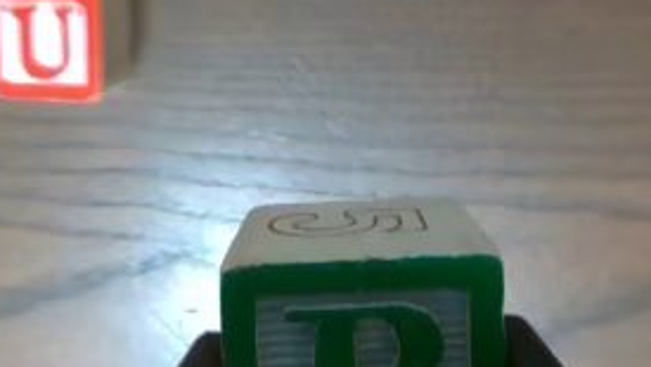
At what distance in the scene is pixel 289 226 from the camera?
91 millimetres

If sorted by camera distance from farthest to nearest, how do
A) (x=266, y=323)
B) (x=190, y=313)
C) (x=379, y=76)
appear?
(x=190, y=313) → (x=379, y=76) → (x=266, y=323)

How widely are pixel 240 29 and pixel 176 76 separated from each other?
2.5cm

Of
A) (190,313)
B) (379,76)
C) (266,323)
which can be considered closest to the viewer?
(266,323)

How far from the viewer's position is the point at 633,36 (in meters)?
0.226

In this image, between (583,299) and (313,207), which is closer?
(313,207)

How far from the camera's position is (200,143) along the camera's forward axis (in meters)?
0.243

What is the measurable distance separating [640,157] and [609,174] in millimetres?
11

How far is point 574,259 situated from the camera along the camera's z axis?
0.810 ft

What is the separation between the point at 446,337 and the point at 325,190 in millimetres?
166

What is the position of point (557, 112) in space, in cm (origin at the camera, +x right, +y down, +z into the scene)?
(7.2, -2.2, 23.4)

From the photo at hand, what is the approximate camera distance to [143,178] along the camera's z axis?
0.810ft

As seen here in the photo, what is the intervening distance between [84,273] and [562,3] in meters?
0.174

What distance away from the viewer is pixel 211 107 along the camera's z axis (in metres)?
0.239

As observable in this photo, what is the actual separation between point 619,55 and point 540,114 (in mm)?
29

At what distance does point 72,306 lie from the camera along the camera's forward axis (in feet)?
0.854

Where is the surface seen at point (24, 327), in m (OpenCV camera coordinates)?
(-0.100, 0.048, 0.263)

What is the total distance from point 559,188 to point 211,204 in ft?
0.362

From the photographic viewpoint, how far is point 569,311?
0.252 metres

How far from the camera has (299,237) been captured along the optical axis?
0.287 feet

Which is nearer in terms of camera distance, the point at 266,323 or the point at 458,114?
the point at 266,323

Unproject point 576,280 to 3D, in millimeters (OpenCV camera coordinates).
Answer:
(81, 31, 249)

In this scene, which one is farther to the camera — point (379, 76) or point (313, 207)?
point (379, 76)
